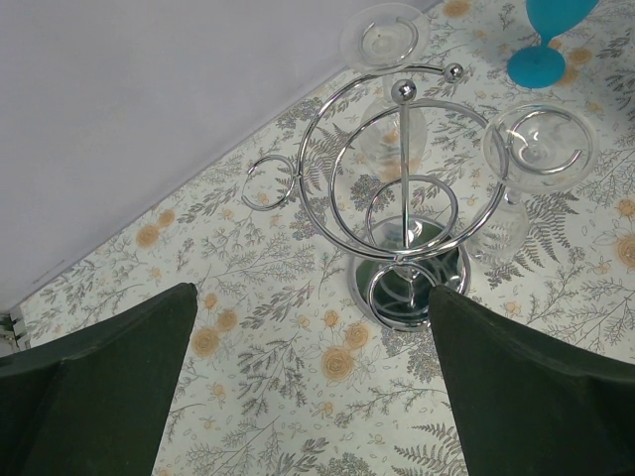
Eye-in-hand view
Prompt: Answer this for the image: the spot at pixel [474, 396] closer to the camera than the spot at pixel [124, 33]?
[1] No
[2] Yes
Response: 2

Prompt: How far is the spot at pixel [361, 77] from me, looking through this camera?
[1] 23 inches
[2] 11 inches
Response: 2

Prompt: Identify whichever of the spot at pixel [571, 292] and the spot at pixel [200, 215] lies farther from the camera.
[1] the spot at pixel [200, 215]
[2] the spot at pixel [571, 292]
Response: 1

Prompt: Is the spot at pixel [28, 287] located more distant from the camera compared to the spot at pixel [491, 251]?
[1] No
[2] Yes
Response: 2

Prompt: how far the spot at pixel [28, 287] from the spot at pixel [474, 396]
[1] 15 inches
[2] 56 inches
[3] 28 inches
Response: 3

